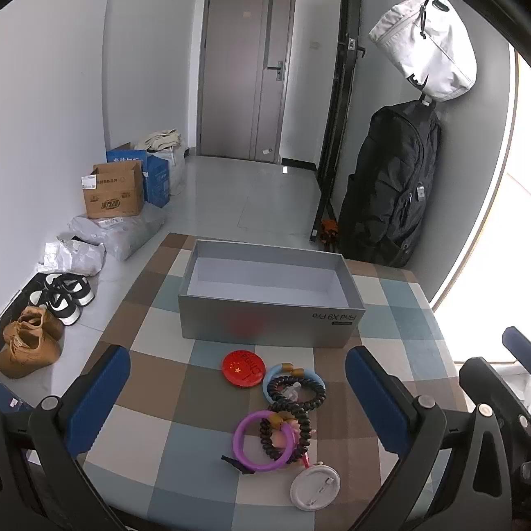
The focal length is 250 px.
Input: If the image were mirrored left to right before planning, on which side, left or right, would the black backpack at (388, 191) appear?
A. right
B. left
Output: B
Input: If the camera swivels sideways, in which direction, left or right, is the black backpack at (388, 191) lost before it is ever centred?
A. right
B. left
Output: B
